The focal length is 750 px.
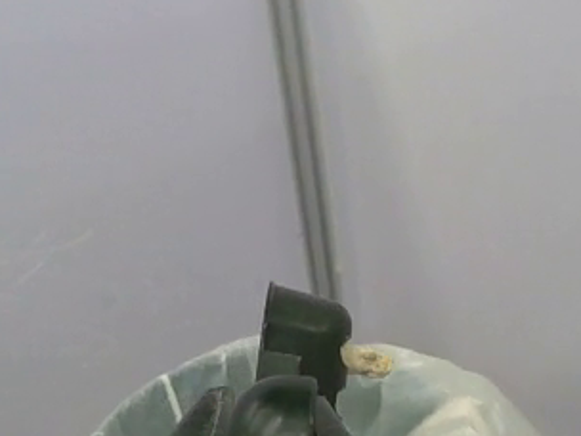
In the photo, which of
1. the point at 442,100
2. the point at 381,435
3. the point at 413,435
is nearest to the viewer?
the point at 413,435

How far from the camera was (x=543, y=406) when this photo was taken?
763mm

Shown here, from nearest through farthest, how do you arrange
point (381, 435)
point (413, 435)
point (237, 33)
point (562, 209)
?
point (413, 435)
point (381, 435)
point (562, 209)
point (237, 33)

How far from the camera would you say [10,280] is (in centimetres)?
74.5

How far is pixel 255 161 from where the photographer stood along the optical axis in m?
0.897

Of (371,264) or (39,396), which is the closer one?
(39,396)

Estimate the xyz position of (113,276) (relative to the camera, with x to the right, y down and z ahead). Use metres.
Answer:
(-0.193, 0.064, 0.813)

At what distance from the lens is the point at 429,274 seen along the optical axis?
33.20 inches

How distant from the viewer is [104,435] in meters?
0.496

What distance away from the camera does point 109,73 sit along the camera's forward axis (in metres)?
0.768

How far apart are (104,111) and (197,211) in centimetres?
15.7

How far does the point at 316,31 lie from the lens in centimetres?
86.3

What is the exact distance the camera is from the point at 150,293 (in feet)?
2.765

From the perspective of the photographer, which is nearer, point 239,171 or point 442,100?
point 442,100

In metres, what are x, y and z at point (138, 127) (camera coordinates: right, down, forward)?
(-0.159, -0.093, 0.799)

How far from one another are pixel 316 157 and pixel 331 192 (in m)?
0.047

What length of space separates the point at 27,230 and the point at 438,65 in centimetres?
43.1

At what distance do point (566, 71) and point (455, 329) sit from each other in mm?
319

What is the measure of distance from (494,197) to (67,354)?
0.470 meters

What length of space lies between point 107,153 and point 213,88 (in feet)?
0.461

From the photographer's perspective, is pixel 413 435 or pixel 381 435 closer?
pixel 413 435

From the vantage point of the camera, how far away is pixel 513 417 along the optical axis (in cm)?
42.5

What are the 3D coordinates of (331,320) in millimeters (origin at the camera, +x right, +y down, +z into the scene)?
(12, 31, 226)
